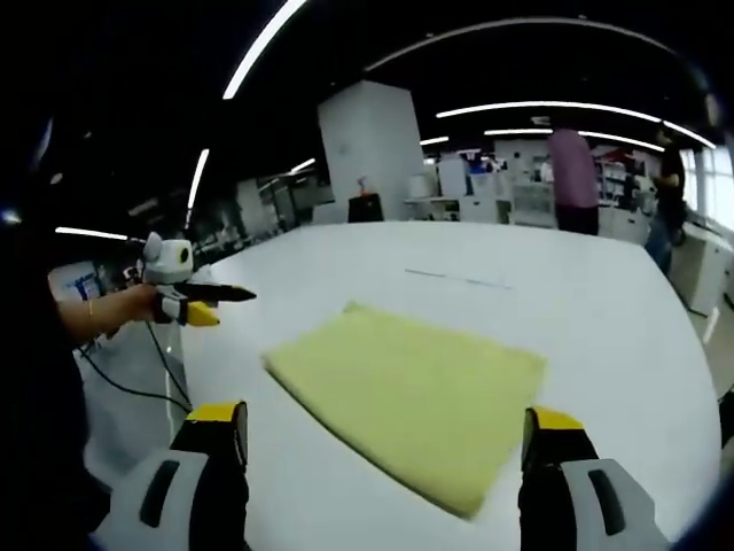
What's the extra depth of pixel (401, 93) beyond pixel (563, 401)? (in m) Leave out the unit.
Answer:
2.520
